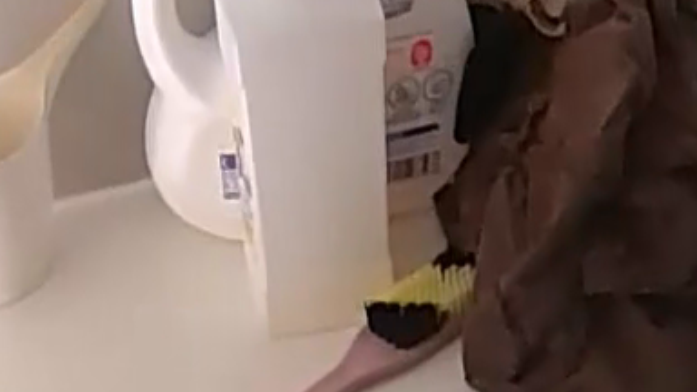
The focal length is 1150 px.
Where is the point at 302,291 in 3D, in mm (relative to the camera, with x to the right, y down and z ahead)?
(-27, 54, 660)

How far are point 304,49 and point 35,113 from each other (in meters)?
0.18

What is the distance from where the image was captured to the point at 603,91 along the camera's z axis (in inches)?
23.80

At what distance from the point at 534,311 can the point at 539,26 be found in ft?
0.66

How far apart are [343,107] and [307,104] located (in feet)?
0.06

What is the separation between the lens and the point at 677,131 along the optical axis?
2.017 feet

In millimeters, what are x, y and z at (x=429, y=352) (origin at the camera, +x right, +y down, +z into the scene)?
(44, 85, 637)

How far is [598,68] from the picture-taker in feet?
2.00

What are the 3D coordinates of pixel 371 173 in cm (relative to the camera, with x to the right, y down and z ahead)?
(1.2, -1.2, 62.1)

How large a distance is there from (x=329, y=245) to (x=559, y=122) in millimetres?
144

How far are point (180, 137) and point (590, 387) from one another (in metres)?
0.27

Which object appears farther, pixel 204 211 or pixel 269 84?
pixel 204 211

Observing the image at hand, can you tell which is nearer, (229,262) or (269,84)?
(269,84)

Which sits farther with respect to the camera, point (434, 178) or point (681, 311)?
point (434, 178)

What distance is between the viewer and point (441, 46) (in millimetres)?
673

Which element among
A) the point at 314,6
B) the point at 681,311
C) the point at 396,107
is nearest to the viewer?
the point at 314,6

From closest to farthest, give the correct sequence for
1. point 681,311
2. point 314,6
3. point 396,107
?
1. point 314,6
2. point 681,311
3. point 396,107

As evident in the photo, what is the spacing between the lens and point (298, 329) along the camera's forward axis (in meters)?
0.67

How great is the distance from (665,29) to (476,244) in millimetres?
158

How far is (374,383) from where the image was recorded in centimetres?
62.8

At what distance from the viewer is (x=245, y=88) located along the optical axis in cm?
59.0

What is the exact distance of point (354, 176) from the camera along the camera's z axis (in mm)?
623

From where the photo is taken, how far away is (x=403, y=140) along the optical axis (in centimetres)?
69.4
